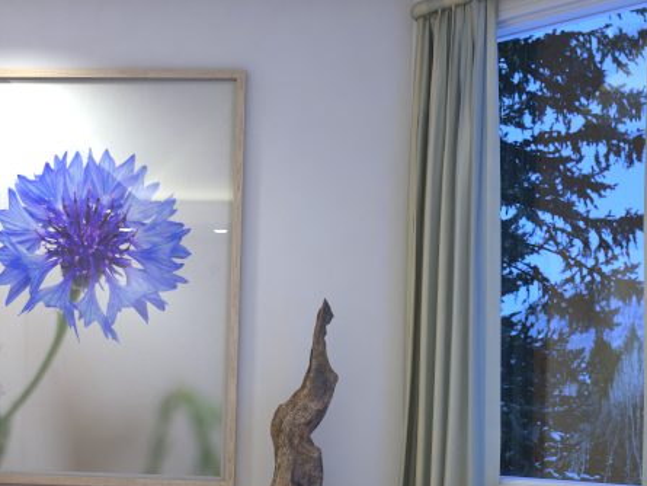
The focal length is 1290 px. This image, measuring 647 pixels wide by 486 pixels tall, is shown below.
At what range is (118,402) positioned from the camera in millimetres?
4436

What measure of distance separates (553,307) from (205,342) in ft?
3.91

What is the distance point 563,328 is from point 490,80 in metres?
0.83

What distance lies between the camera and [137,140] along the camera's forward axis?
14.9 ft

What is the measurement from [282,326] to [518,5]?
1304 mm

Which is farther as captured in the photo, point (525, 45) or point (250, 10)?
point (250, 10)

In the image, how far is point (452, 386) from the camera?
416cm

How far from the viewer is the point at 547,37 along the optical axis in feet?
14.0

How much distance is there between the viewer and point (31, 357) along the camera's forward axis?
4468mm

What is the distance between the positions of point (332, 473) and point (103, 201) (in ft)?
4.08

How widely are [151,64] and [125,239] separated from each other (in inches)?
24.5

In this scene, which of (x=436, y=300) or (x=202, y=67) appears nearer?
(x=436, y=300)

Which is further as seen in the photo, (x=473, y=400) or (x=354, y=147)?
(x=354, y=147)

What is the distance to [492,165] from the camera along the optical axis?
13.8 ft

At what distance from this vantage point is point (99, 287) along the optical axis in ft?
14.7

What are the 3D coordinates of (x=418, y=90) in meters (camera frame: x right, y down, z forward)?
(0.32, -0.51, 4.46)

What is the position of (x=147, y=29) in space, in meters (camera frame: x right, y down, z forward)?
(-0.62, -0.74, 4.61)

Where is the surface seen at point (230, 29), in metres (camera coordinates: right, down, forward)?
(-0.33, -0.74, 4.60)

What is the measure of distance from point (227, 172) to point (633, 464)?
1695 mm

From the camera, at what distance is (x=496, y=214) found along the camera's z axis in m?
4.20

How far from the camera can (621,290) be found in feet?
13.0
